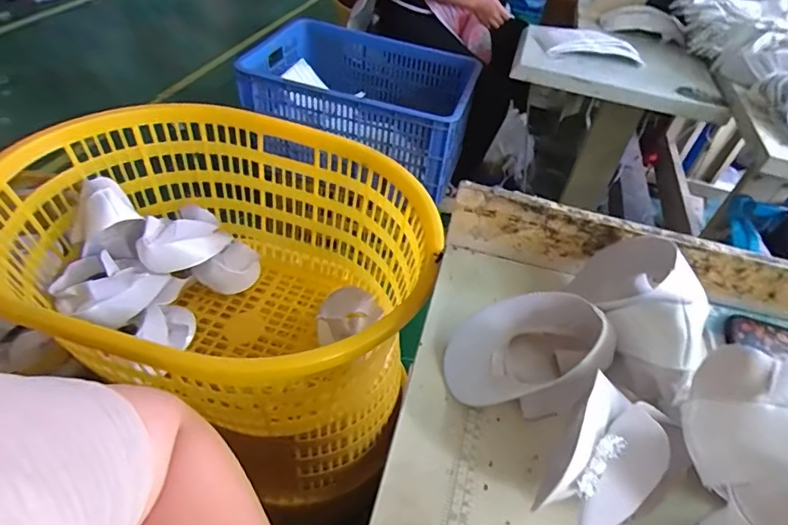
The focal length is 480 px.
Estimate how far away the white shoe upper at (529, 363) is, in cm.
47.9
